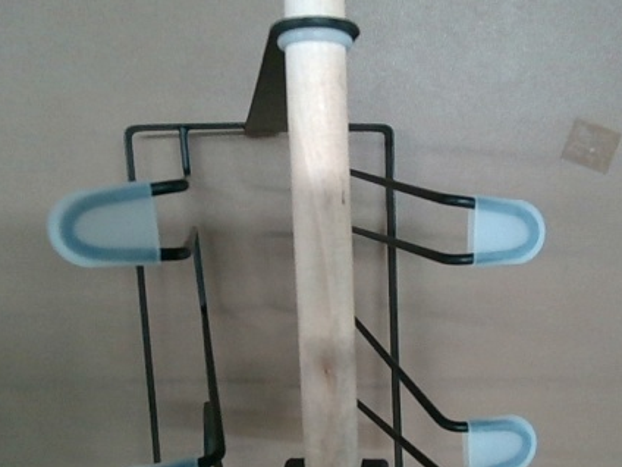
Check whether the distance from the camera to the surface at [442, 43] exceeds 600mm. no
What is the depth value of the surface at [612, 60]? 302mm
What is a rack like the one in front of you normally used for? Holding or storing items
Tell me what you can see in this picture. A pale wooden rod stands upright in front of a black wire rack whose prongs have translucent bluish tips, against a plain greyish-brown surface.
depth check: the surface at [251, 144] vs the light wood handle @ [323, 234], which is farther the surface at [251, 144]
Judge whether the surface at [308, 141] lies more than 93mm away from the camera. yes
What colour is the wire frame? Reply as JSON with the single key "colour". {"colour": "black"}
